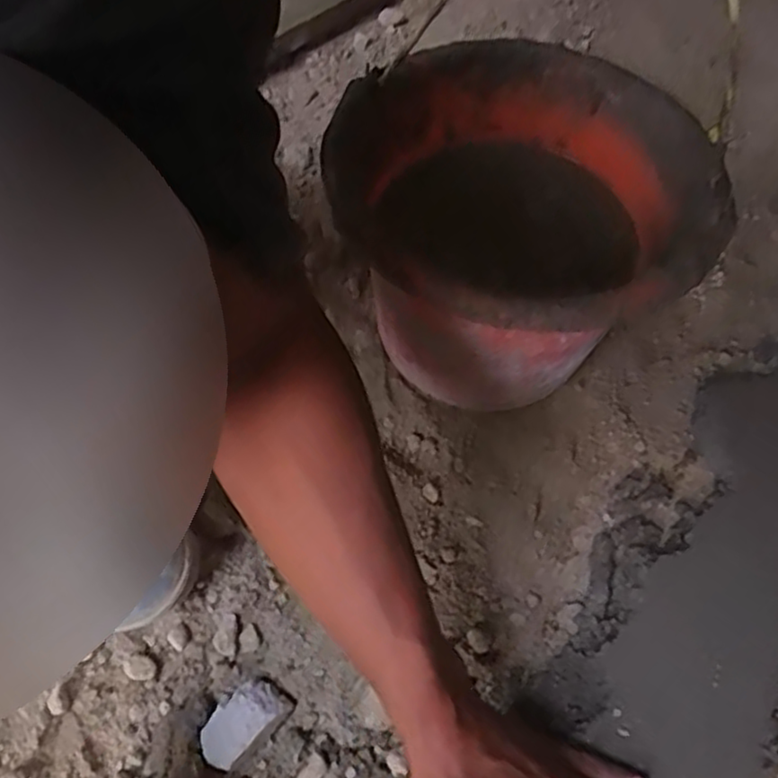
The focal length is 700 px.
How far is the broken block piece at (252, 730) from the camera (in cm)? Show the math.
Edges: (275, 685), (205, 762)
True span ≈ 6.6 cm
Span in pixels = √((275 − 205)² + (762 − 685)²) = 104 px
Depth = focal length × true span ÷ span in pixels = 700 × 6.6 ÷ 104 = 44.4 cm
